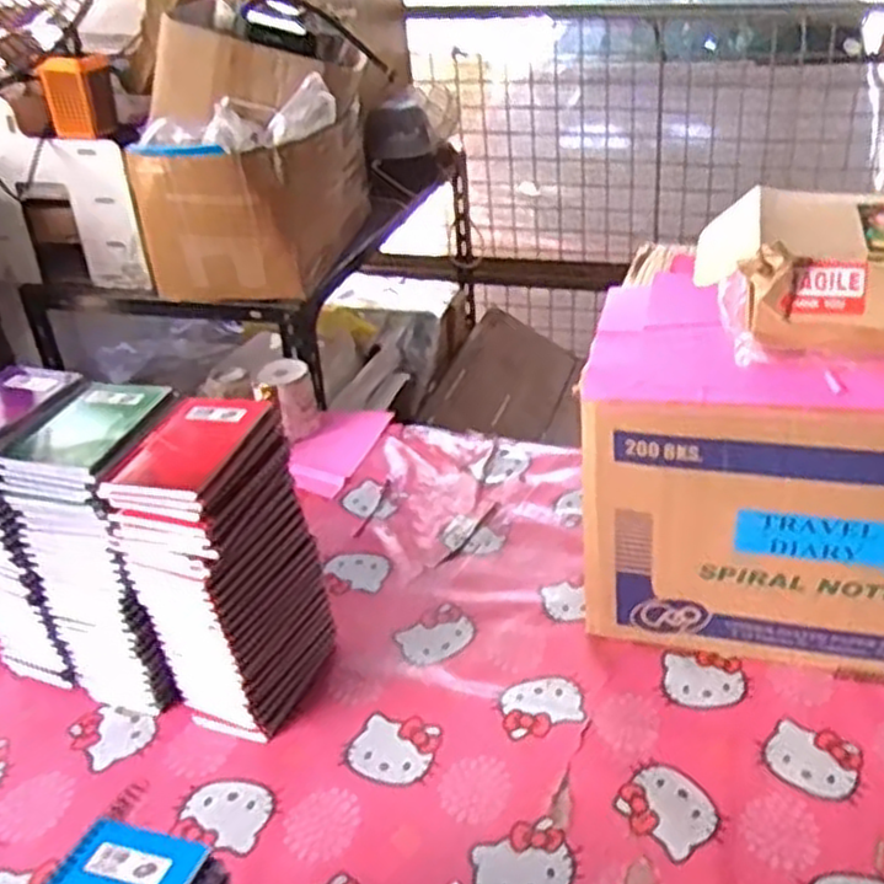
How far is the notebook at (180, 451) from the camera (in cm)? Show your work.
Edge pixels: (104, 481), (275, 409)
Physical span ≈ 15.3 cm
Span in the image = √((275 − 104)² + (481 − 409)²) = 186 px
Focal length ≈ 890 px
Distance = focal length × physical span / span in the image = 890 × 15.3 / 186 = 73.2 cm
